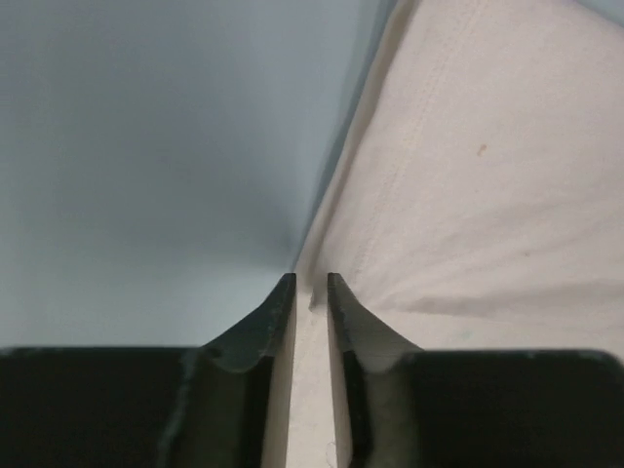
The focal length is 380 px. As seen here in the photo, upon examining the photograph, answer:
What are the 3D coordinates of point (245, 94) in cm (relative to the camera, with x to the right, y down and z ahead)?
(-2.2, -4.4, 11.8)

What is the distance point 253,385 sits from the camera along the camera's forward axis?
0.047 m

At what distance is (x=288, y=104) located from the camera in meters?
0.122

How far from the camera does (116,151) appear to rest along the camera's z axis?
118 mm

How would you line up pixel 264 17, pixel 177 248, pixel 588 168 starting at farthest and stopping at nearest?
pixel 588 168
pixel 177 248
pixel 264 17

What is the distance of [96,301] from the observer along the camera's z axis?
14.2 centimetres

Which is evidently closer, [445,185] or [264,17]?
[264,17]

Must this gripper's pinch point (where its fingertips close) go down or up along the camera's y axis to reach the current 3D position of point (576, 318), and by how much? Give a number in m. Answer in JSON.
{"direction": "down", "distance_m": 0.028}

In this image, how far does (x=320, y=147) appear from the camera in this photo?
132mm

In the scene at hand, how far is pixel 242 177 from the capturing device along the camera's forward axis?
13.1 cm

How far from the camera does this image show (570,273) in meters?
0.193

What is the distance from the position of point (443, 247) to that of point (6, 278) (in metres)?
0.167

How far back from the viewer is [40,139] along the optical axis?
0.111 m

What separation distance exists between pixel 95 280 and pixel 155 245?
0.026 m

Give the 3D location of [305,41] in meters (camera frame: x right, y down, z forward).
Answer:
(-0.003, -0.059, 0.114)

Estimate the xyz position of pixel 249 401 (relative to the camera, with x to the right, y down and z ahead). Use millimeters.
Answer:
(-9, 22, 50)

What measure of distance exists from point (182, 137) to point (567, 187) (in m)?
0.159

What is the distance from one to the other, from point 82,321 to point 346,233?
10.8cm

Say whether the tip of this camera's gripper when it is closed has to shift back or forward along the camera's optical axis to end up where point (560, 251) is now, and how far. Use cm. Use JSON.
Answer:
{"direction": "forward", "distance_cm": 3.4}

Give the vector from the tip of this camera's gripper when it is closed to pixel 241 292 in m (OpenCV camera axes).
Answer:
(-0.028, 0.005, 0.006)

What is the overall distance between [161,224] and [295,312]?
5.7cm

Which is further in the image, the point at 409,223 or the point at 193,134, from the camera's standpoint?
the point at 409,223

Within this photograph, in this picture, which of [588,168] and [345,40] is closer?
[345,40]

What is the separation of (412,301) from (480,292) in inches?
1.41

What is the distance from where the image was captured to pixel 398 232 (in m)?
0.157

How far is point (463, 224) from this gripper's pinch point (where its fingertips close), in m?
0.071

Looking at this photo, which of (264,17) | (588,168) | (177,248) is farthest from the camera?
(588,168)
